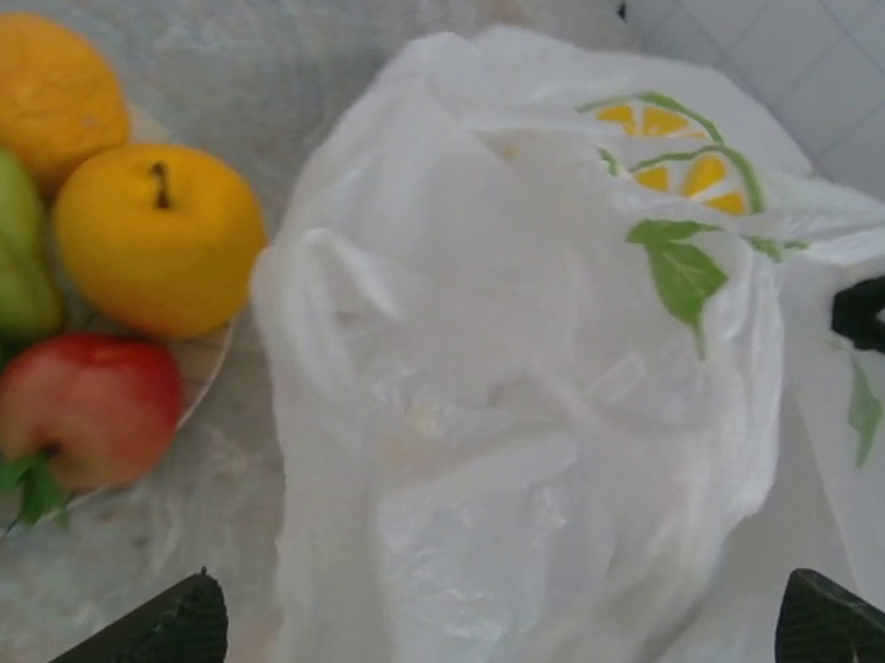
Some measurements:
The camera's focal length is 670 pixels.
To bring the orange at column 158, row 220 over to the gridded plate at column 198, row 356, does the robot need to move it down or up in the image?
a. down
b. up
a
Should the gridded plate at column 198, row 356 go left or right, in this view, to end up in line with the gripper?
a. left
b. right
b
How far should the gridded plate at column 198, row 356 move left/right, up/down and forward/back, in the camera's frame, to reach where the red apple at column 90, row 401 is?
Left: 0.01 metres / down: 0.02 metres / back: 0.07 metres
